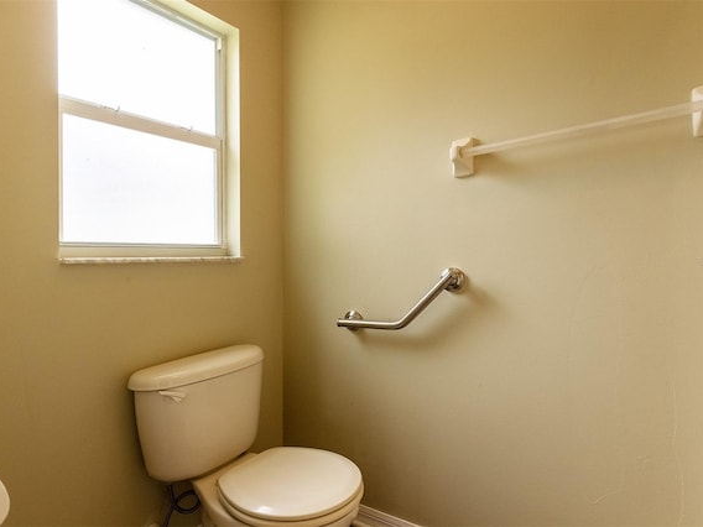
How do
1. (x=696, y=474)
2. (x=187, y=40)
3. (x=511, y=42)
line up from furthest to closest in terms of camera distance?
(x=187, y=40) → (x=511, y=42) → (x=696, y=474)

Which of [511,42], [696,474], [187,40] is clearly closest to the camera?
[696,474]

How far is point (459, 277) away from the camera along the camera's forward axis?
4.07ft

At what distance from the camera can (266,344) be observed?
1.61 meters

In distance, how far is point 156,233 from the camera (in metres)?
1.33

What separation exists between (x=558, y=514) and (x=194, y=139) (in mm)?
1603

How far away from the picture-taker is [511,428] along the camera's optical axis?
46.7 inches

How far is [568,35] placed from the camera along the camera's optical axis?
3.56 ft

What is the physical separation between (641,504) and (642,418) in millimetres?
211

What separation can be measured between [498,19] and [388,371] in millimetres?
1138

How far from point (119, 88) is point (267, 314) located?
2.98 feet

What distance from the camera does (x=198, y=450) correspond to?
1175 millimetres

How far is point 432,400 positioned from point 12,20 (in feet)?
4.96

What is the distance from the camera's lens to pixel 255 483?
3.64 ft

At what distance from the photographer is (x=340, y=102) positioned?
1501mm

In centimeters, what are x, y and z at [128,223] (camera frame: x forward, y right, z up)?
(126, -69, 12)

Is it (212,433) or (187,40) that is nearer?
(212,433)

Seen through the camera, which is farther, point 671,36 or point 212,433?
point 212,433

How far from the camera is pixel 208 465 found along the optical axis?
1207 mm

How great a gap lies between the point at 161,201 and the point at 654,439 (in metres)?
1.54

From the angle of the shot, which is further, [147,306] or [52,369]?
[147,306]

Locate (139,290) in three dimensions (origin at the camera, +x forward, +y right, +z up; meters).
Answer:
(1.21, -0.63, -0.08)

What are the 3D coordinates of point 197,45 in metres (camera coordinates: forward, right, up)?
(1.47, -0.56, 0.79)
